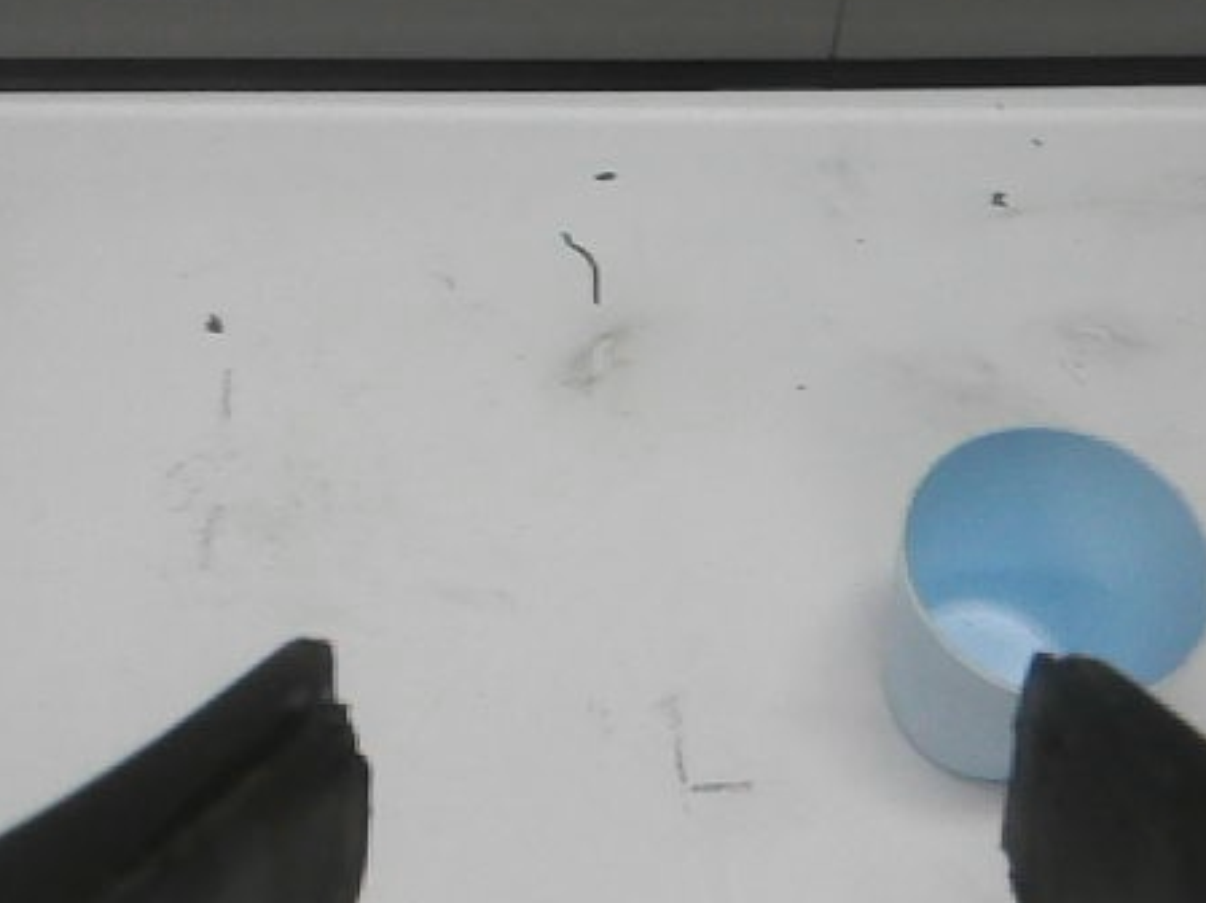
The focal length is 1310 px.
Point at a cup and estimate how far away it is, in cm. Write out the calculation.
Position in the image: (1046, 544)
Endpoints: (883, 675), (1173, 490)
Apparent size = sqrt((1173 - 883)^2 + (675 - 490)^2) = 344 px
Physical size ≈ 9.0 cm
Distance from the camera = focal length * physical size / apparent size = 1310 * 9.0 / 344 = 34.3 cm
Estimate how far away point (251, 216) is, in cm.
46.7
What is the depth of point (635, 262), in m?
0.464
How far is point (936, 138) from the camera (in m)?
0.506
